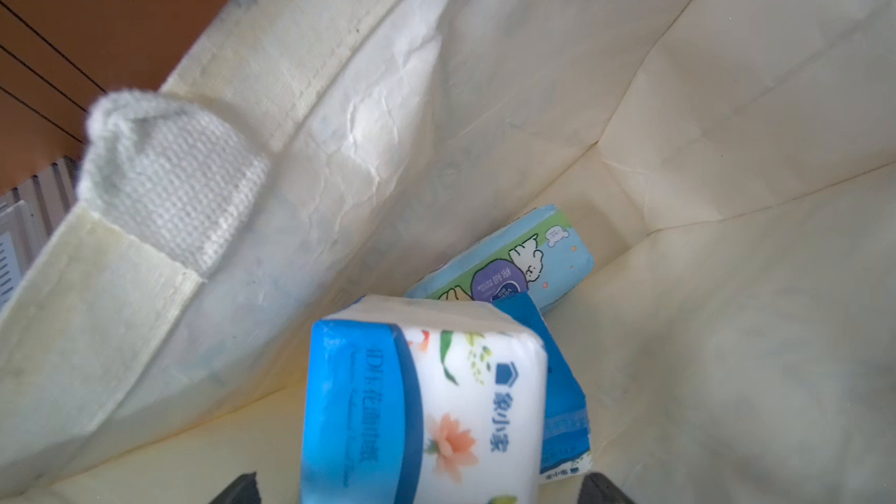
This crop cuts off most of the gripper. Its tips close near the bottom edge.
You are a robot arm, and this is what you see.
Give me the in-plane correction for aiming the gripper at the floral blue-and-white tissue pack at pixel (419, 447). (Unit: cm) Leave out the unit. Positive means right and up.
(-0.1, 1.5)

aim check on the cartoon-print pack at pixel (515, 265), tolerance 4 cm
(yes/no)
No.

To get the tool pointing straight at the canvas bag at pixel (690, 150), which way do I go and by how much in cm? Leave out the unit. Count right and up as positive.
(18.9, 6.2)

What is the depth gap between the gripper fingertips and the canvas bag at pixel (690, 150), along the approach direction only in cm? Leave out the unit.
20.4

